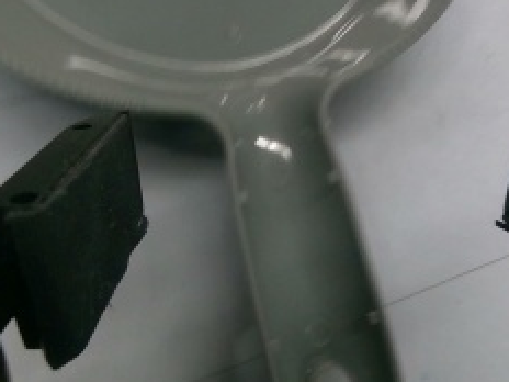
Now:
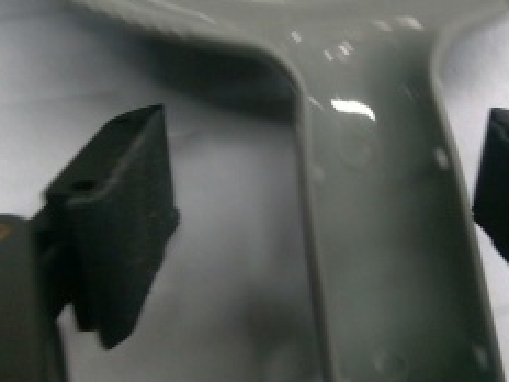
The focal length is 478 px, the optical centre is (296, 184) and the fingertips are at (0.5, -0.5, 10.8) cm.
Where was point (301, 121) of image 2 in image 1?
[227, 162]
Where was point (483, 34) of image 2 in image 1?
[389, 72]
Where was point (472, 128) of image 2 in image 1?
[386, 148]
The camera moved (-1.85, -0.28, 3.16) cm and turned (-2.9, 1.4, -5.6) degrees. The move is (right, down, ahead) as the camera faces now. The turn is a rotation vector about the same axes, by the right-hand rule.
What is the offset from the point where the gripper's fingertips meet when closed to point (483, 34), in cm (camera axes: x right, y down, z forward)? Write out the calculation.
In image 1: (389, 72)
Lens distortion: small
Without the rotation = (389, 72) rotated by (2.9, -1.4, 5.6) degrees = (390, 56)
Shift in x = 390 − 483 = -93 px
Pixels from centre = 390 − 296 = 94 px
Depth = (focal length × move right − pixels from centre × move ahead) ÷ shift = (478 × (-1.85) − 94 × 3.16) ÷ (-93) = (-884.3 − 297.04) ÷ (-93) = -1181.34 ÷ (-93) = 12.7 cm
Right of the camera = (x − centre x) × depth ÷ focal length = (483 − 296) × 12.7 ÷ 478 = 5.0 cm
Down from the camera = (y − centre y) × depth ÷ focal length = (34 − 184) × 12.7 ÷ 478 = -4.0 cm
Offset = (right, down, depth) − fingertips = (5.0, -4.0, 12.7) − (0.5, -0.5, 10.8) = (4.5, -3.5, 1.9) cm
If I closed now, would that point be between the fingertips? no
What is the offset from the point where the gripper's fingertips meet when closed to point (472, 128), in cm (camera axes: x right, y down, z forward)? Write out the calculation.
In image 1: (386, 148)
Lens distortion: small
Without the rotation = (386, 148) rotated by (2.9, -1.4, 5.6) degrees = (379, 132)
Shift in x = 379 − 472 = -93 px
Pixels from centre = 379 − 296 = 83 px
Depth = (focal length × move right − pixels from centre × move ahead) ÷ shift = (478 × (-1.85) − 83 × 3.16) ÷ (-93) = (-884.3 − 262.28) ÷ (-93) = -1146.58 ÷ (-93) = 12.3 cm
Right of the camera = (x − centre x) × depth ÷ focal length = (472 − 296) × 12.3 ÷ 478 = 4.5 cm
Down from the camera = (y − centre y) × depth ÷ focal length = (128 − 184) × 12.3 ÷ 478 = -1.4 cm
Offset = (right, down, depth) − fingertips = (4.5, -1.4, 12.3) − (0.5, -0.5, 10.8) = (4.0, -0.9, 1.5) cm
If I closed now, would that point be between the fingertips? no
